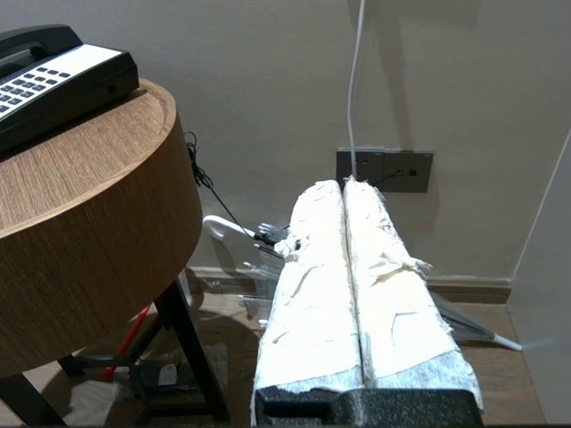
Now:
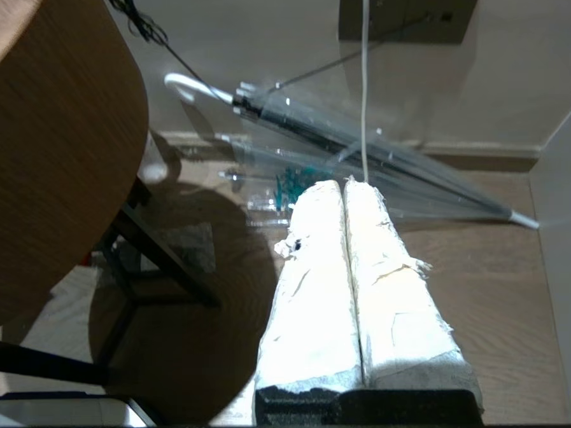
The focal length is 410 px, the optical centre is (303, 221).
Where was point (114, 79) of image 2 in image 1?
[190, 190]
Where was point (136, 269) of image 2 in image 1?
[154, 384]
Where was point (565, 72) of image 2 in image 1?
[510, 213]
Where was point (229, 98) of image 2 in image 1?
[252, 234]
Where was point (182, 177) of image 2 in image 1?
[203, 306]
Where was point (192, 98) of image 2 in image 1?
[222, 235]
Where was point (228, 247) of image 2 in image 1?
[240, 366]
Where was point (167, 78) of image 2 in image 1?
[205, 218]
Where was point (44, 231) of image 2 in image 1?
[136, 272]
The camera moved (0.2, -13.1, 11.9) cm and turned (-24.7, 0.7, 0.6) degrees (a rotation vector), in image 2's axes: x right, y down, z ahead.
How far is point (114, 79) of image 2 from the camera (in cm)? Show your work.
In image 1: (190, 190)
Lens distortion: small
Corrected for the turn = (190, 190) rotated by (24.7, -0.7, -0.6) degrees = (167, -6)
Shift in y = -6 - 79 = -85 px
Pixels from centre = -6 - 221 = -227 px
Depth = (focal length * move down - pixels from centre * move ahead) / shift = (410 * (-13.1) - (-227) * 11.9) / (-85) = (-5371 - (-2701.3)) / (-85) = -2669.7 / (-85) = 31.4 cm
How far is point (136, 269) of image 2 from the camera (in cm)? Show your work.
In image 1: (154, 384)
Lens distortion: small
Corrected for the turn = (154, 384) rotated by (24.7, -0.7, -0.6) degrees = (160, 201)
Shift in y = 201 - 269 = -68 px
Pixels from centre = 201 - 221 = -20 px
Depth = (focal length * move down - pixels from centre * move ahead) / shift = (410 * (-13.1) - (-20) * 11.9) / (-68) = (-5371 - (-238)) / (-68) = -5133 / (-68) = 75.5 cm
